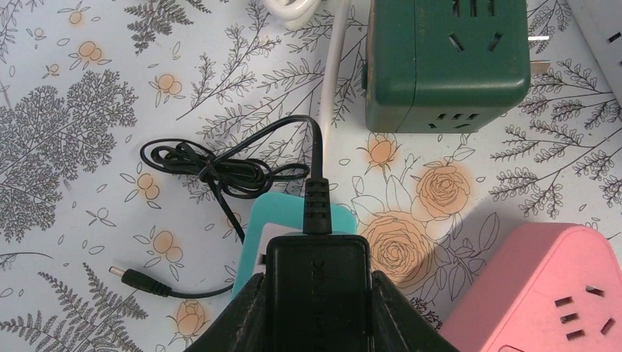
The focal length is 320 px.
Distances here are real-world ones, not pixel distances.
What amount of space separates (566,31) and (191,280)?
24.7 centimetres

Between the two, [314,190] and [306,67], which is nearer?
[314,190]

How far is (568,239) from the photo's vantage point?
12.9cm

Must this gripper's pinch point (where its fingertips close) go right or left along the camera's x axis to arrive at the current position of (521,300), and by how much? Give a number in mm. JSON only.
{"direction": "right", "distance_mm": 81}

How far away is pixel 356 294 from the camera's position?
3.03 inches

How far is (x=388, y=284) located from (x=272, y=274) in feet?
0.095

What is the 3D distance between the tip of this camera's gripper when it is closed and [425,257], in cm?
9.0

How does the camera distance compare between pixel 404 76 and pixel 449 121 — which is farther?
pixel 449 121

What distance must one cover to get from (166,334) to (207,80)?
146mm

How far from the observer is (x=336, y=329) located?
2.97 inches

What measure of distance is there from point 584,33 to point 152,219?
25.7 cm

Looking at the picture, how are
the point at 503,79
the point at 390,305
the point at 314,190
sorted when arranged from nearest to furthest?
the point at 390,305, the point at 314,190, the point at 503,79

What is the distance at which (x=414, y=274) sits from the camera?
0.536 ft

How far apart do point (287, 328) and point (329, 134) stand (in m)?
0.119

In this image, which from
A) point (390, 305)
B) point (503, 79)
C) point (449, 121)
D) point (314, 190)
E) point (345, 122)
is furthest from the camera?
point (345, 122)

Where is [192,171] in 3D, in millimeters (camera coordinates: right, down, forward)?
(-67, -2, 176)

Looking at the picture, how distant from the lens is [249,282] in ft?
0.273

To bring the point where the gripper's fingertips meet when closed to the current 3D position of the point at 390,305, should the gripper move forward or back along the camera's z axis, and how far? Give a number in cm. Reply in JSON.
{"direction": "back", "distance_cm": 2.6}

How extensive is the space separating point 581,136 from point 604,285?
3.06 inches

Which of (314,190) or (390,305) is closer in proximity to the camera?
(390,305)

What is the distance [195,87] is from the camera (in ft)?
0.621

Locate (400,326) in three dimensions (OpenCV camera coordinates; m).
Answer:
(0.017, 0.029, 0.061)

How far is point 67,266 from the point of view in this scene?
183 millimetres

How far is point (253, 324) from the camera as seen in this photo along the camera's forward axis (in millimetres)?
71

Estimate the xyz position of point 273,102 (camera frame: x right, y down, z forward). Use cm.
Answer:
(-2.2, -4.2, 18.3)

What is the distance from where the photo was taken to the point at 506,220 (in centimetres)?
16.2

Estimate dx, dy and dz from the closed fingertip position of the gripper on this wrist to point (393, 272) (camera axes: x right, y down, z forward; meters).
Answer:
(0.040, 0.016, 0.069)
